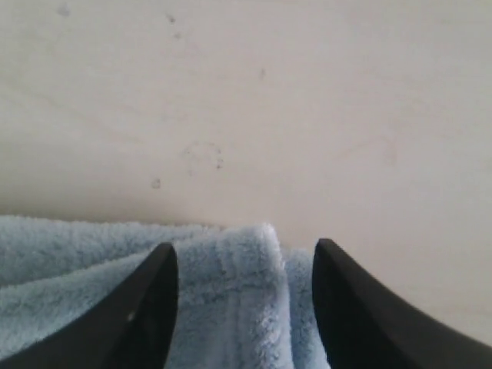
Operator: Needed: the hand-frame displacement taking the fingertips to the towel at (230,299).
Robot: left: 0.00 m, down: 0.02 m, forward: 0.01 m
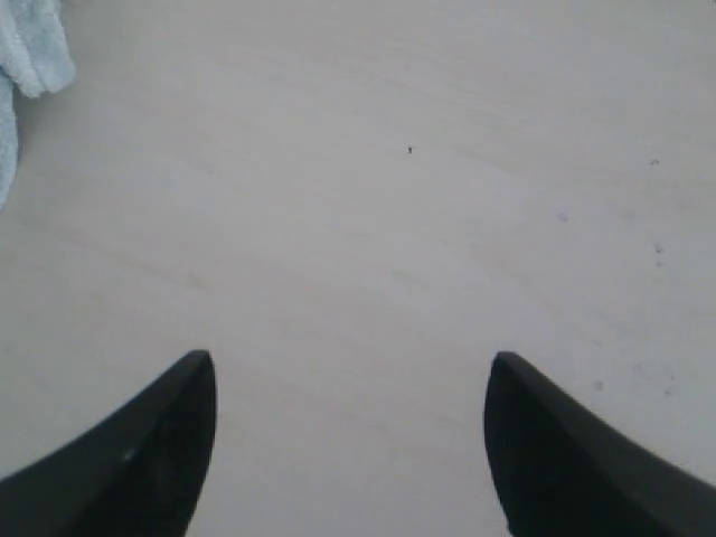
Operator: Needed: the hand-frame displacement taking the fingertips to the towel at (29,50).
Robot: left: 0.16 m, up: 0.07 m, forward: 0.19 m
